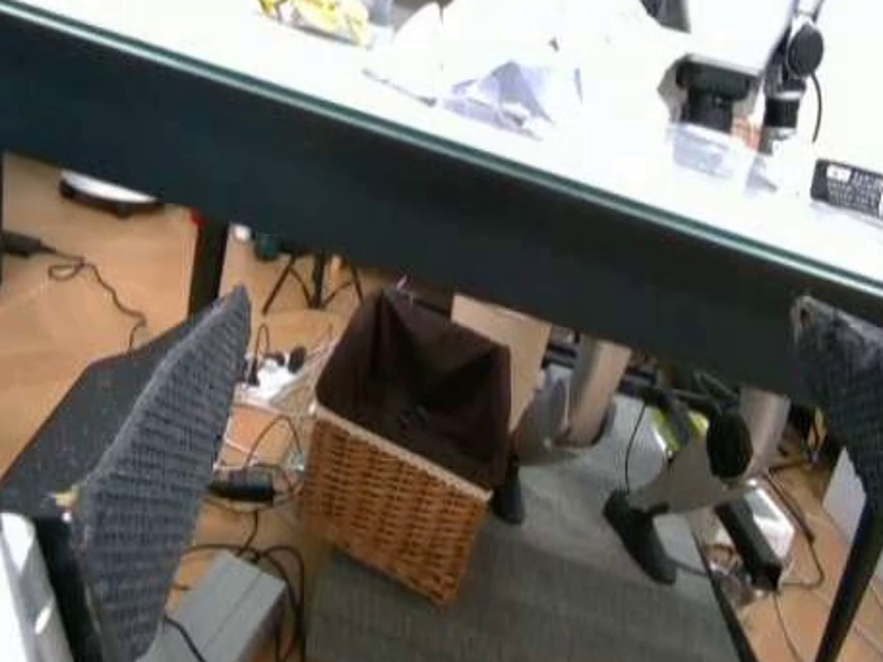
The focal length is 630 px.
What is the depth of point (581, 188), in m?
0.231
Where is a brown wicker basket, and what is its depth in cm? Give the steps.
Position in the image: (395, 510)
Opposite edges: (306, 467), (468, 549)
Span in pixels = sqrt((468 - 306)^2 + (549 - 467)^2) = 182 px
Real span: about 29.1 cm
Distance = focal length * real span / span in pixels = 630 * 29.1 / 182 = 100.7 cm
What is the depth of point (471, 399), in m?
1.403
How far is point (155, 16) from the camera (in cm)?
29.0
